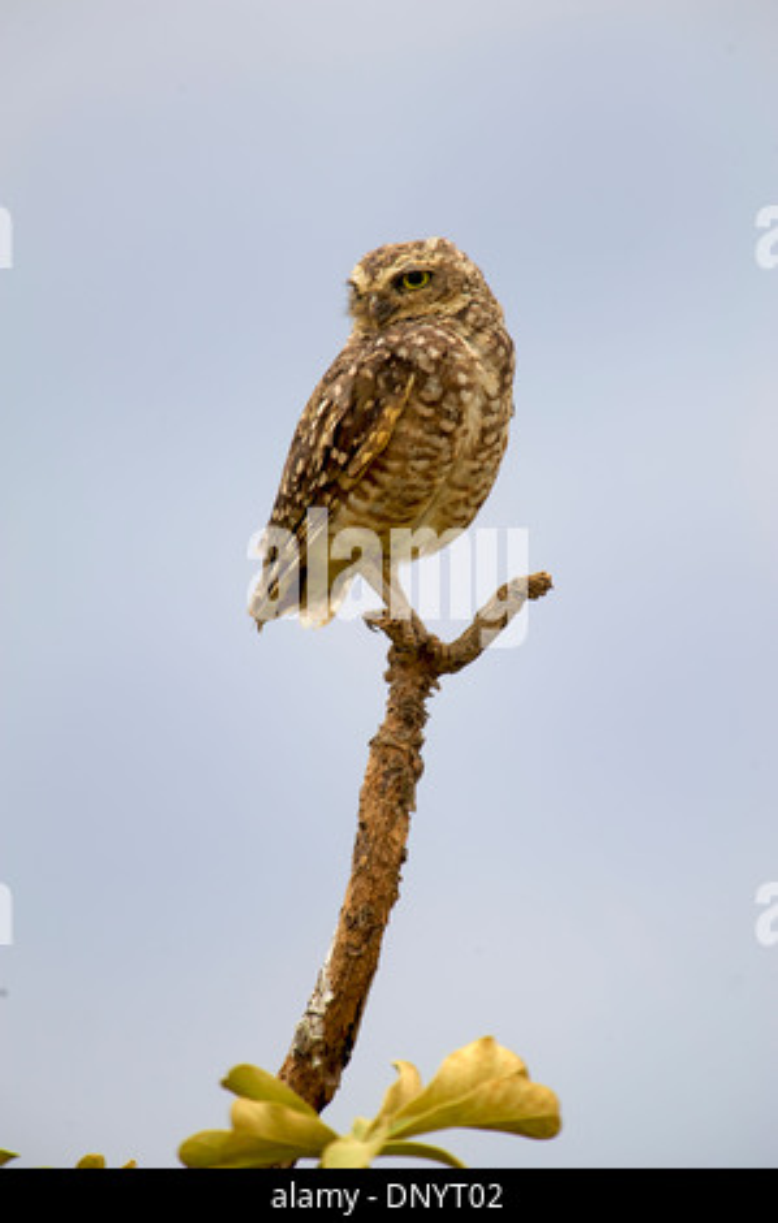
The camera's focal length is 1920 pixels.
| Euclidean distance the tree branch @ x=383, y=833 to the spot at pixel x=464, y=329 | 33.3 centimetres. |
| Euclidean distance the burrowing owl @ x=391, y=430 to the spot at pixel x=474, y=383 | 5.5 centimetres. |
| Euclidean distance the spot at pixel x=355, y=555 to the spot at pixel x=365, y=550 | 0.7 centimetres. |
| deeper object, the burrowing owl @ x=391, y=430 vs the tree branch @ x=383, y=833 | The burrowing owl. |
